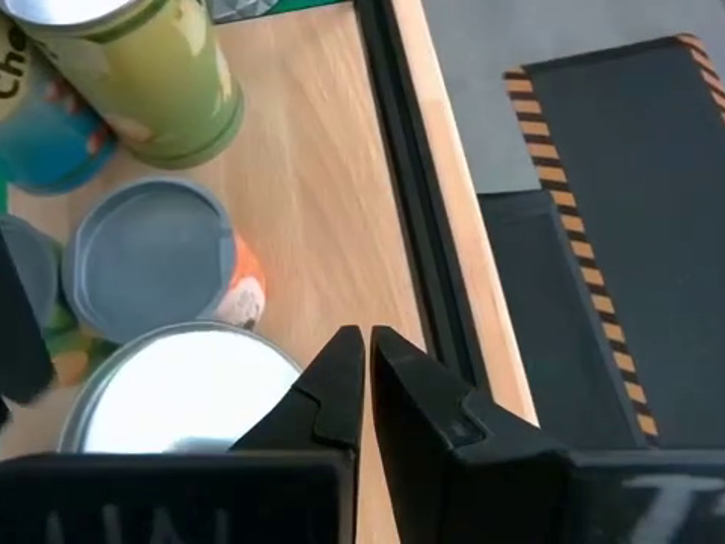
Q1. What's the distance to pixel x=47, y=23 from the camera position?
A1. about 15.3 cm

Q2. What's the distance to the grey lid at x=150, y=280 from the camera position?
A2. about 18.0 cm

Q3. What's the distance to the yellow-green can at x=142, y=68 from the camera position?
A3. about 17.9 cm

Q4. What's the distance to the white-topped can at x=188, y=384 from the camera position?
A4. about 12.7 cm

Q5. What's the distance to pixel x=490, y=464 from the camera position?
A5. about 5.1 cm

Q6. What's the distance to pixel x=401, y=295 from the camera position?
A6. about 22.5 cm

